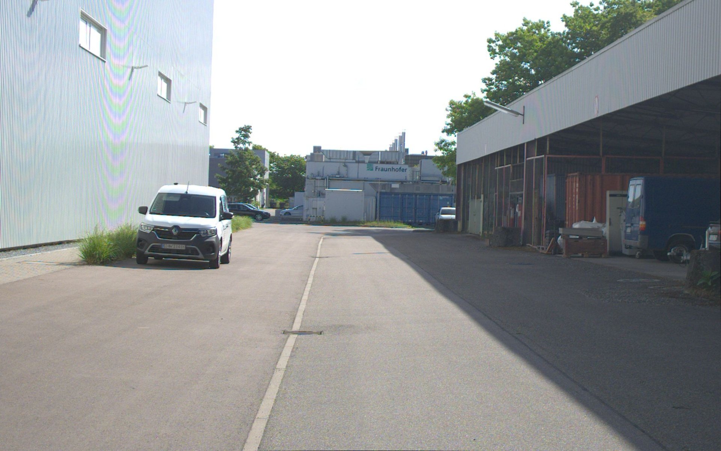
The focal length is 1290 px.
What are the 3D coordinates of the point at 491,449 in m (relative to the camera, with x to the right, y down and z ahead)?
(0.83, 1.41, 8.04)

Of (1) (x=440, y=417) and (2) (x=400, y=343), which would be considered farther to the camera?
(2) (x=400, y=343)

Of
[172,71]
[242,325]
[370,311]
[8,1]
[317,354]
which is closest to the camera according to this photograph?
[317,354]

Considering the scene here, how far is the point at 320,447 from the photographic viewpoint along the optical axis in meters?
8.22

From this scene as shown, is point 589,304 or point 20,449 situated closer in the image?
point 20,449

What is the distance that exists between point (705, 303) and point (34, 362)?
11.8 metres

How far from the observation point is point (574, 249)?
40.2 m

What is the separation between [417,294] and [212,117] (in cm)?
5013

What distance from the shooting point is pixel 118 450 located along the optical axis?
7.76 metres

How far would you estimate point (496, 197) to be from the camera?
6390 cm

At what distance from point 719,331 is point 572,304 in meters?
4.20

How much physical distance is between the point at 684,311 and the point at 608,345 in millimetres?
4912

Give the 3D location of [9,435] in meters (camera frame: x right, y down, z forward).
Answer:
(-2.20, 1.34, 8.10)

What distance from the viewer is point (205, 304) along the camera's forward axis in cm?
1885

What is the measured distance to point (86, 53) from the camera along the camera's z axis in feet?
117

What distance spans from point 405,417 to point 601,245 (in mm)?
28766

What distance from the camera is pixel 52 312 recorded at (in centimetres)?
1622

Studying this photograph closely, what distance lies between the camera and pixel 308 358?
13126mm

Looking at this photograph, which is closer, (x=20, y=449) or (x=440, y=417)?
(x=20, y=449)

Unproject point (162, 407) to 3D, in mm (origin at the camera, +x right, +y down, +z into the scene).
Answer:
(-1435, 1362, 9453)

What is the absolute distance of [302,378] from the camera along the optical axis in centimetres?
1153

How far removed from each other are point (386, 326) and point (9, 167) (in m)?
14.1

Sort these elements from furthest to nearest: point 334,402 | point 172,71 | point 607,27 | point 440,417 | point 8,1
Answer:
point 607,27 → point 172,71 → point 8,1 → point 334,402 → point 440,417
